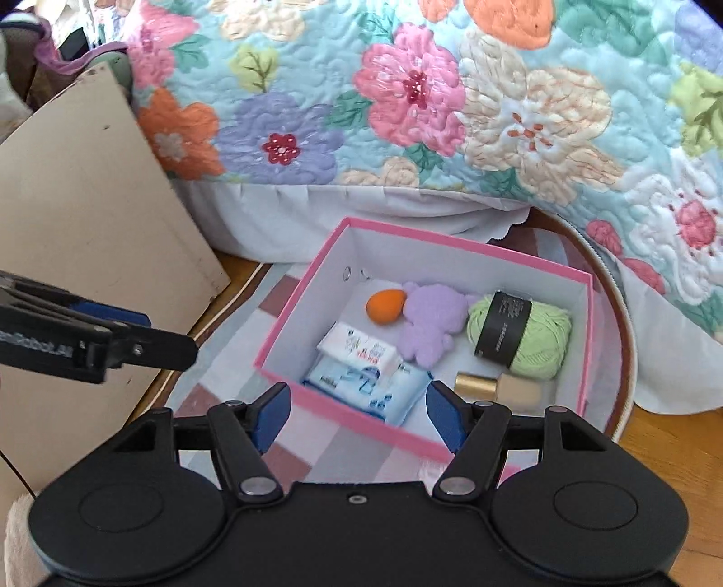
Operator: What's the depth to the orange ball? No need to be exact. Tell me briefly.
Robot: Estimated at 40 centimeters.
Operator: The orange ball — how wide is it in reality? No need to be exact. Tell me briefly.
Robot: Best guess: 4 centimeters.
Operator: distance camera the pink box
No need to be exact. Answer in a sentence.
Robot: I'd say 42 centimeters.
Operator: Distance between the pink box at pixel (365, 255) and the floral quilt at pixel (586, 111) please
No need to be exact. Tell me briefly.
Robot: 31 centimeters or so.
